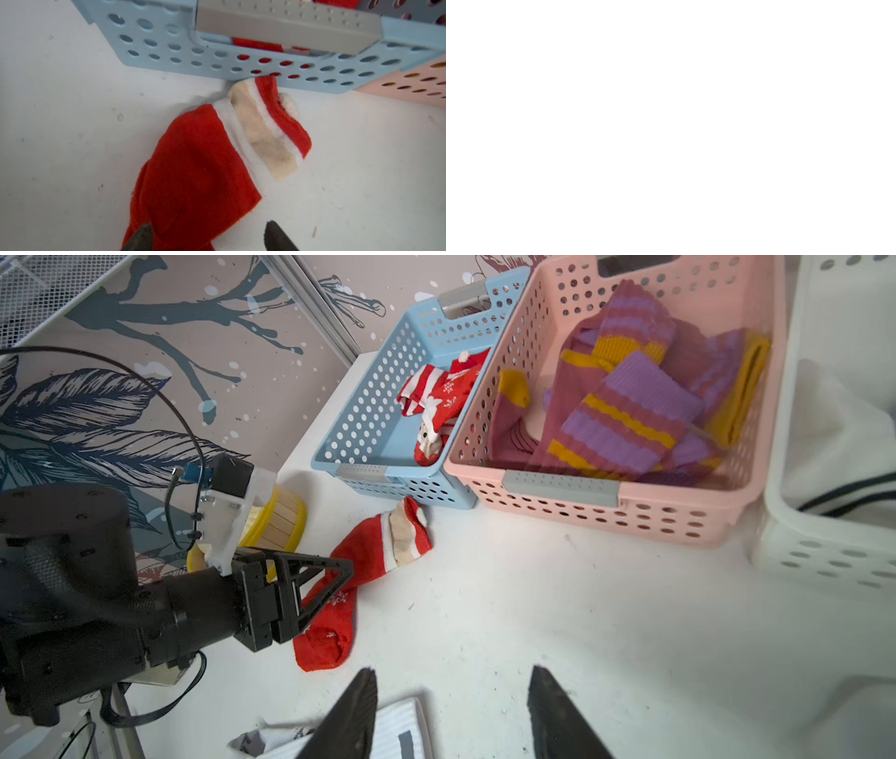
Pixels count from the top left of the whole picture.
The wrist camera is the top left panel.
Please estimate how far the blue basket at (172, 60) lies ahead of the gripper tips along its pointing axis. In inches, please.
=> 2.9 inches
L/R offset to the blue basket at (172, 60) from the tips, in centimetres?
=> left 2.4 centimetres
